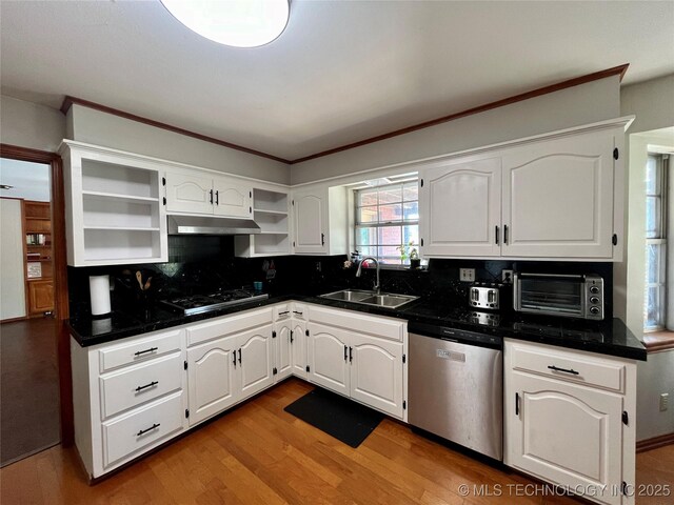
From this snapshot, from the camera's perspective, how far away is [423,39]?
1.33m

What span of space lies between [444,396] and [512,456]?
0.46 meters

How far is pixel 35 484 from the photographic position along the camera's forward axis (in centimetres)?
164

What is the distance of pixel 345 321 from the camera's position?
2.33m

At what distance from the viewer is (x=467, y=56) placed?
1463mm

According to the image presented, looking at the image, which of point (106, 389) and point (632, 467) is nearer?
point (632, 467)

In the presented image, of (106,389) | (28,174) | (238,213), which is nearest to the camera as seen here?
(106,389)

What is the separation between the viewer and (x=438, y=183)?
2.14 metres

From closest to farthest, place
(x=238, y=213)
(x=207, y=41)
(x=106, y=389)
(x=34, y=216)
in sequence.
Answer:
(x=207, y=41), (x=106, y=389), (x=238, y=213), (x=34, y=216)

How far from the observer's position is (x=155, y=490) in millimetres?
1582

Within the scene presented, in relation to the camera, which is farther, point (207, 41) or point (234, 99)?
point (234, 99)

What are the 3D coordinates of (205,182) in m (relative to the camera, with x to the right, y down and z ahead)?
(-1.19, -0.63, 2.44)

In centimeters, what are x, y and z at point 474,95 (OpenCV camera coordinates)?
(95, -108, 186)

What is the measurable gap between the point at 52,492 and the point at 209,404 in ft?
2.89

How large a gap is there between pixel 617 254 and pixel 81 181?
11.1 feet

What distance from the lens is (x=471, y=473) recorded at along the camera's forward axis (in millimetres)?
1668

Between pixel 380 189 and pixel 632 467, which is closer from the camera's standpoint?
pixel 632 467

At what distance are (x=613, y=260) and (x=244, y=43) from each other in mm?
2199

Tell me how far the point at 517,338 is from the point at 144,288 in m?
2.73

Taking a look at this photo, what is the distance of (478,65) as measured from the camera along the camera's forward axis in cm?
154

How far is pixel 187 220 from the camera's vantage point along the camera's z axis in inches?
90.4

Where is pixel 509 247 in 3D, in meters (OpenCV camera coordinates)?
(1.19, -0.03, 1.87)

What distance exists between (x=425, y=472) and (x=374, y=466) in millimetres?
319
